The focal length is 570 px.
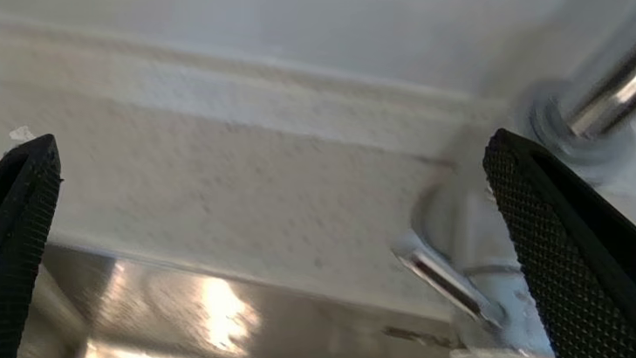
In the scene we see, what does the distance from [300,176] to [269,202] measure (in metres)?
0.026

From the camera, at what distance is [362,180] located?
0.351 meters

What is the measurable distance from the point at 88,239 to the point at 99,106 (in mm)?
97

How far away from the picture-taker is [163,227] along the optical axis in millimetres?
312

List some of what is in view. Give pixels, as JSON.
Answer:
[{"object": "thin lever", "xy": [445, 282]}]

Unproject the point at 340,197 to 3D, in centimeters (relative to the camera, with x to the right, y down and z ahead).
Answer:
(1.2, 1.1, 34.4)

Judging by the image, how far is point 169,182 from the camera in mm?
330

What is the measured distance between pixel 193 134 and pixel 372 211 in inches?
4.72

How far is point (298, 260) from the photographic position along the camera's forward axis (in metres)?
0.317

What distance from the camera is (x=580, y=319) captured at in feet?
0.294

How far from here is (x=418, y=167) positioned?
36.4cm

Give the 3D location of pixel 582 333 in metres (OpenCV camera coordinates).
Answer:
(0.038, 0.022, 0.089)

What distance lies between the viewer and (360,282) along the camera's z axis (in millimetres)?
319

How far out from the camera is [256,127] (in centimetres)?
36.3

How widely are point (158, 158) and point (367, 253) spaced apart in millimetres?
136
